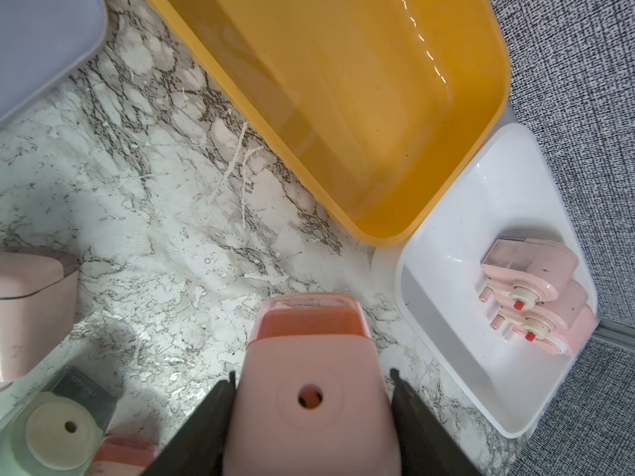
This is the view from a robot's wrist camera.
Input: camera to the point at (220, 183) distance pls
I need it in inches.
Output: 9.8 inches.
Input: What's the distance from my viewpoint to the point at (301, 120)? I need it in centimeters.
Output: 27.1 centimeters.
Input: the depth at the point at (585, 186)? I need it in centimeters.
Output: 43.2 centimeters.
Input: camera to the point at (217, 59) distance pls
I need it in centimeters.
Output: 23.5 centimeters.
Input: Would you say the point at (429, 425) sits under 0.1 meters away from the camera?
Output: Yes.
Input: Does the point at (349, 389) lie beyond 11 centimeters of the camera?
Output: No.
